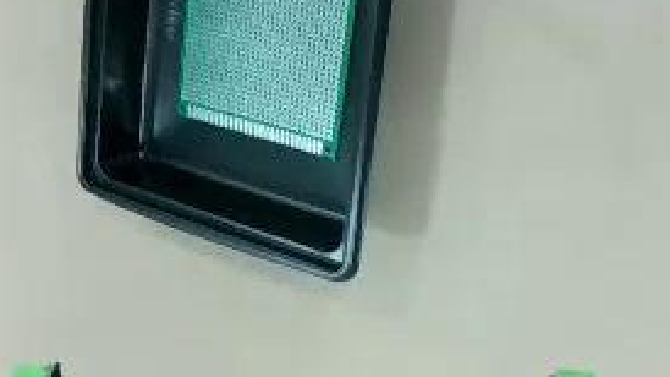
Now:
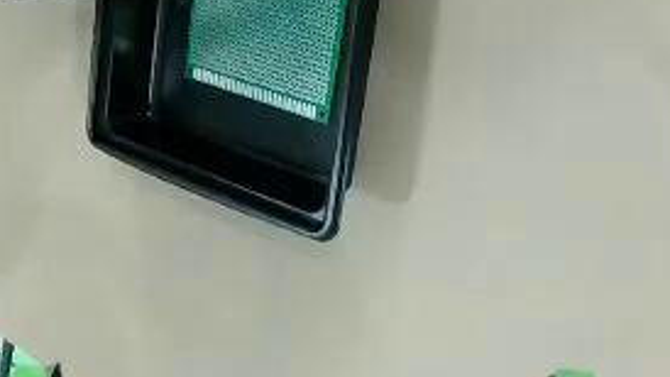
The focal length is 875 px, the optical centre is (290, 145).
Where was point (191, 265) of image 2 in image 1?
[192, 307]
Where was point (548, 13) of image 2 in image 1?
[567, 40]
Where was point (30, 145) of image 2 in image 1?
[10, 188]
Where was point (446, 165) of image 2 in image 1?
[463, 197]
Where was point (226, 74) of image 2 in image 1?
[224, 111]
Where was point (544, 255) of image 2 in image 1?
[568, 283]
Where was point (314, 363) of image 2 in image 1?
out of view
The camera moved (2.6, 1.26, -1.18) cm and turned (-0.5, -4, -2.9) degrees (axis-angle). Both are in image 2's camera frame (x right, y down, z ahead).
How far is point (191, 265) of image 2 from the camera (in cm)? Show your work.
In image 1: (192, 307)
Lens distortion: small
With the camera's turn undone = (192, 307) rotated by (0.5, 4, 2.9) degrees = (246, 295)
Shift in x = 246 - 191 = 55 px
Pixels from centre = 246 - 290 = -44 px
Depth = (focal length · move right - pixels from centre · move ahead) / shift = (875 · 2.6 - (-44) · (-1.18)) / 55 = (2275 - 51.92) / 55 = 2223.08 / 55 = 40.4 cm
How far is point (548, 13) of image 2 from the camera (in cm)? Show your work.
In image 1: (567, 40)
Lens distortion: too large to triangulate
Depth ≈ 28.6 cm
